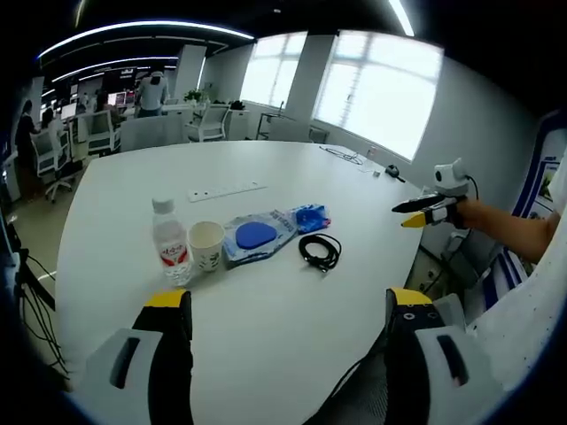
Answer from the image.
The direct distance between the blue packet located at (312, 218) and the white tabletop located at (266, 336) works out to 37.9 centimetres.
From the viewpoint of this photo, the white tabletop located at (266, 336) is 25.1 centimetres away.
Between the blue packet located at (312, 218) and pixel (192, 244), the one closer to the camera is pixel (192, 244).
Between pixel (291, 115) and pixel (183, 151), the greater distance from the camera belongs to pixel (291, 115).
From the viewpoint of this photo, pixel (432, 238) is 191.5 centimetres away.
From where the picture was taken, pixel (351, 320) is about 30.7 centimetres away.
